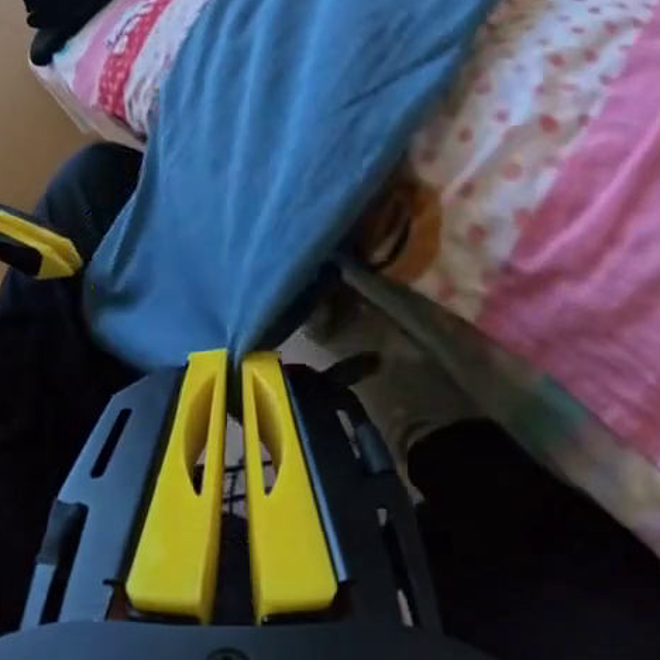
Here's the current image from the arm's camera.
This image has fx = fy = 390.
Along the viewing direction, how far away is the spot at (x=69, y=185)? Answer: Estimated at 31.4 centimetres.
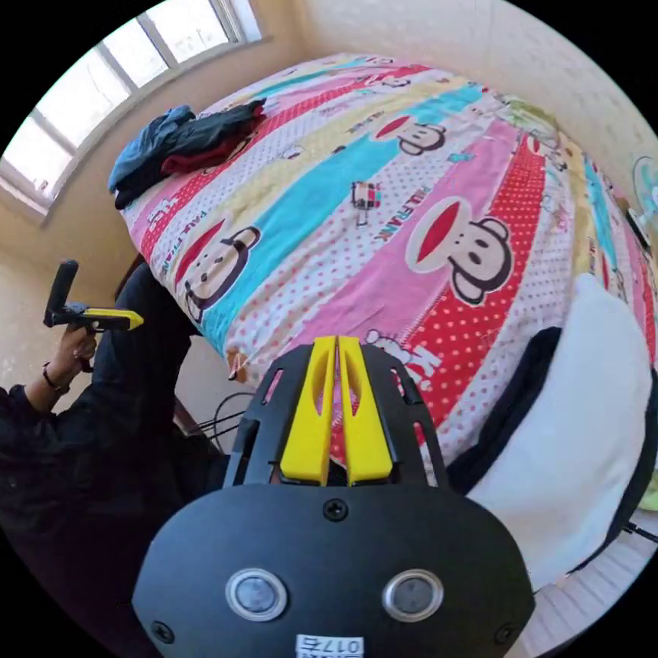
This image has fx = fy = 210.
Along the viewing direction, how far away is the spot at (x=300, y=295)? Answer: Estimated at 27.9 centimetres.
